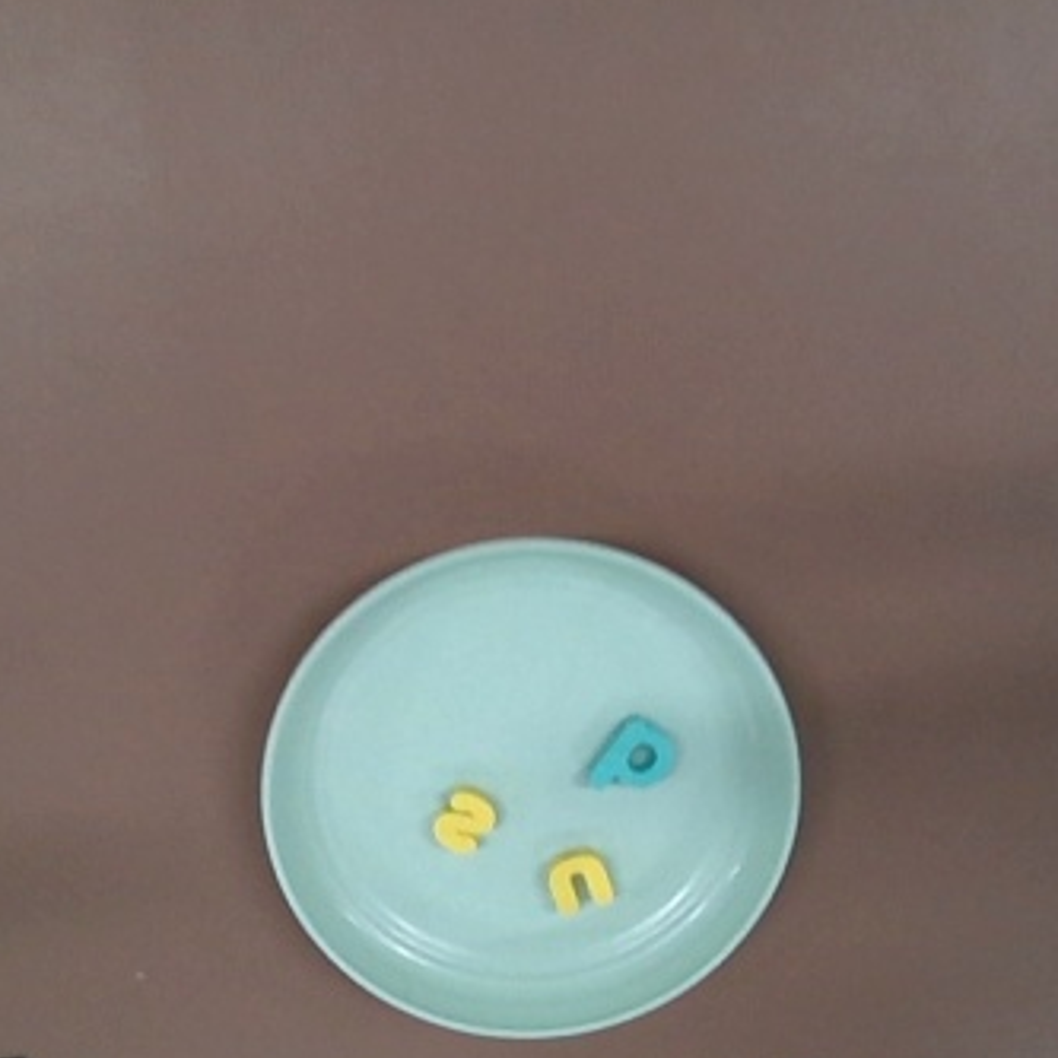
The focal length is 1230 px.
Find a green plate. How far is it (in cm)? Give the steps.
Pixel: (484, 671)
Opposite edges: (265, 789), (799, 789)
Apparent size = 799 - 265 = 534 px
Actual size ≈ 19.7 cm
Distance = focal length · actual size / apparent size = 1230 · 19.7 / 534 = 45.4 cm
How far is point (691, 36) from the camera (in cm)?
40.2
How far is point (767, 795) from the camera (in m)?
0.462
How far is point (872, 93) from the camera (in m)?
0.407
